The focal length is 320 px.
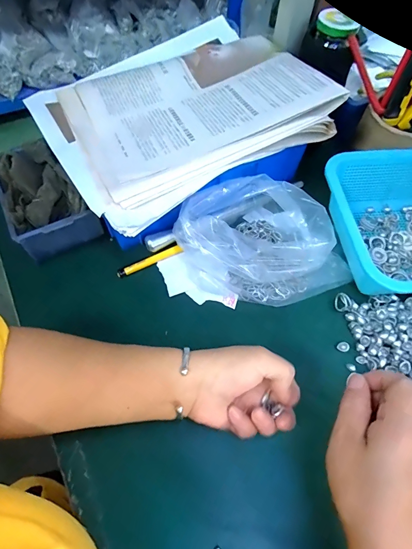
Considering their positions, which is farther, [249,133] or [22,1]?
[22,1]

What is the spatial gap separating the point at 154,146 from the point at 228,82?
133mm

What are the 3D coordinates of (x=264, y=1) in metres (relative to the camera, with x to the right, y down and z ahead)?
(0.292, -1.375, 1.594)

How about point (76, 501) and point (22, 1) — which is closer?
point (76, 501)

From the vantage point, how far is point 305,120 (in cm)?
34.1

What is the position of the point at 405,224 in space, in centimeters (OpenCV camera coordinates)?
(27.1, -6.9, 43.2)

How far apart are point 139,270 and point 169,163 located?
0.132m

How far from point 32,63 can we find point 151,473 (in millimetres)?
1952

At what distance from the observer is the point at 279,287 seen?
377 millimetres

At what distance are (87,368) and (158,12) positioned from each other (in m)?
2.022

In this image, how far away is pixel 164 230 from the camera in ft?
1.311

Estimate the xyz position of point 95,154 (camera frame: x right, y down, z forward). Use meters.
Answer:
(-0.121, -0.132, 0.346)

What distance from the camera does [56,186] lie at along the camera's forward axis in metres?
0.388

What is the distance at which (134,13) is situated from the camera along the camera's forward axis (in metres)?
1.599

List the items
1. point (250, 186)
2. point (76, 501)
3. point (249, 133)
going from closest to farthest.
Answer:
point (76, 501)
point (249, 133)
point (250, 186)

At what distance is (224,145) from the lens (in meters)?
0.331

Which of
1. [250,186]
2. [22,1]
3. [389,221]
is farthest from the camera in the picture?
[22,1]

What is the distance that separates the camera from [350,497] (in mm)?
207

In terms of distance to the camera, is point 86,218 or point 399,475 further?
point 86,218

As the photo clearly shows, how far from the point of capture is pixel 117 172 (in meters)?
0.324

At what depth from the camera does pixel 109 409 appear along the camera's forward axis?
254mm

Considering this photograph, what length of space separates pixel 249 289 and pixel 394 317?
16.3cm

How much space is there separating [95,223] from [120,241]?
0.037m
